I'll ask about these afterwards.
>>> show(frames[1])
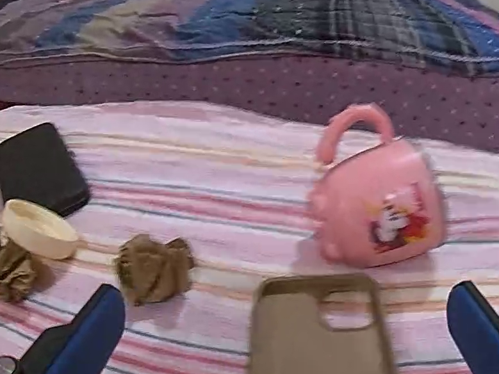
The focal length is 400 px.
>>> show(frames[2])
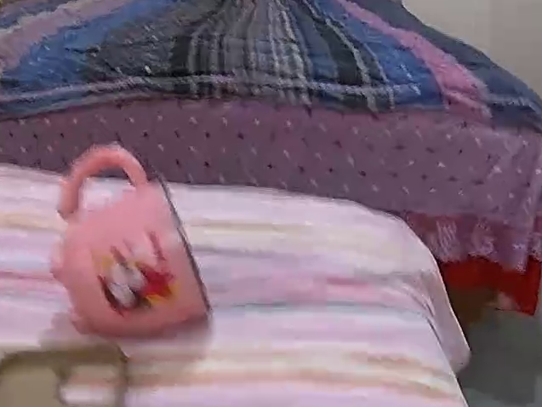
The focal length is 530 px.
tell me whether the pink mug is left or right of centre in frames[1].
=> Right
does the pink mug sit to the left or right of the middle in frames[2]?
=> Left
